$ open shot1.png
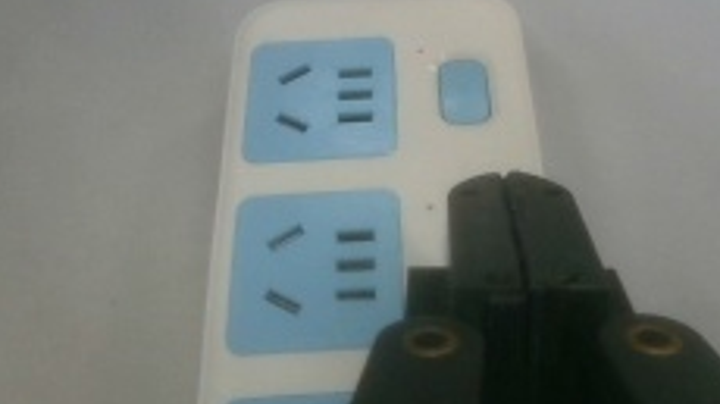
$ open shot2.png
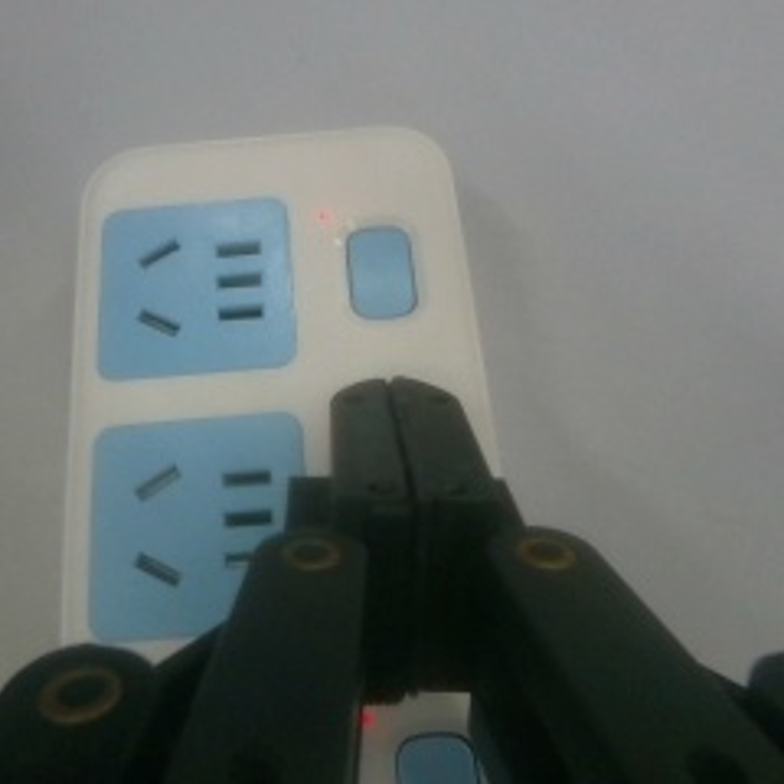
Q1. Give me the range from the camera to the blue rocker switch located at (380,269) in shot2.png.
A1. 5.0 in.

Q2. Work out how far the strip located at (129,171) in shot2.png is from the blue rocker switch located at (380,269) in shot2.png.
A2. 2.0 in.

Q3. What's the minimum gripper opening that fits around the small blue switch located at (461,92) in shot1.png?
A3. 0.5 in.

